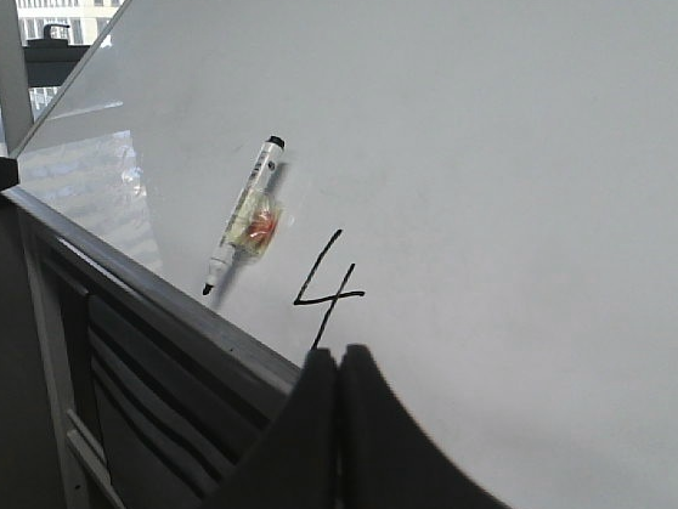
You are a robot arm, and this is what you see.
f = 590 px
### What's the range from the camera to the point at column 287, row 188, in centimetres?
Roughly 45.2 cm.

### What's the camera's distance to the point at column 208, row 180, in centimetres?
51.9 cm from the camera.

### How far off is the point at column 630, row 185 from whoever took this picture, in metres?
Maybe 0.296 m.

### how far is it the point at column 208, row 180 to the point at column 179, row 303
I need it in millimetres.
Around 116 mm.

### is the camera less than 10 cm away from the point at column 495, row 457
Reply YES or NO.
NO

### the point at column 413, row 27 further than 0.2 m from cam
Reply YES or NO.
YES

